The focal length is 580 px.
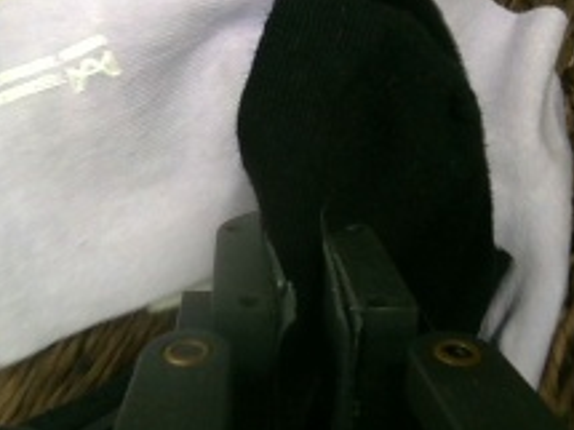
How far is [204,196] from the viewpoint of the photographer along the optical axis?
145mm

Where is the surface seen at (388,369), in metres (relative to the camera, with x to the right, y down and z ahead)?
(0.014, 0.021, 0.080)

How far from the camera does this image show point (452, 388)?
0.224ft

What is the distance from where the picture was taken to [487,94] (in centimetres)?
15.1

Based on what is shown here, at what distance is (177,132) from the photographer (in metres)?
0.142

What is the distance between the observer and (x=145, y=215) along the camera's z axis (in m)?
0.143

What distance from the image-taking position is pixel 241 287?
8.7 cm

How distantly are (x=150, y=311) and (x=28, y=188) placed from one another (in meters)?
0.045

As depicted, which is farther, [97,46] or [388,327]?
[97,46]

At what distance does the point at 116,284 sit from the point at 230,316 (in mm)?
71

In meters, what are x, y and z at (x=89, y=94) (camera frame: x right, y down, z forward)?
(-0.047, -0.029, 0.136)

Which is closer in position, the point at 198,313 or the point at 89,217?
the point at 198,313

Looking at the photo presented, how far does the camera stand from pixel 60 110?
0.135 metres

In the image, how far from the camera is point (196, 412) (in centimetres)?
6.1

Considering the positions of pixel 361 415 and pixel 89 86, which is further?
pixel 89 86

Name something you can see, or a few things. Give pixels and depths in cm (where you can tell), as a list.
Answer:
- black sock (364, 132)
- lilac sock (70, 172): 13.7 cm

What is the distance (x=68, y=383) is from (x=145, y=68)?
0.276 feet
